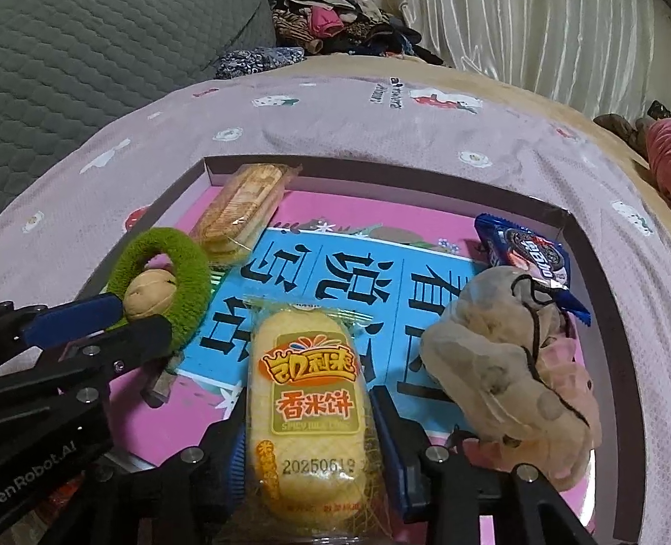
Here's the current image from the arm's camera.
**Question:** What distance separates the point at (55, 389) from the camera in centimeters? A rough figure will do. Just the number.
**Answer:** 6

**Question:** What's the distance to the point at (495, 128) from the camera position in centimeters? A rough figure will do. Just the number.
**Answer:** 38

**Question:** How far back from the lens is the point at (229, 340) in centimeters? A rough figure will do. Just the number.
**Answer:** 15

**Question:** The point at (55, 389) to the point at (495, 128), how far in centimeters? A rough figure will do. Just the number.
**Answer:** 51

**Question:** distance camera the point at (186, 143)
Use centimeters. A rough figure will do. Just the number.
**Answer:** 33

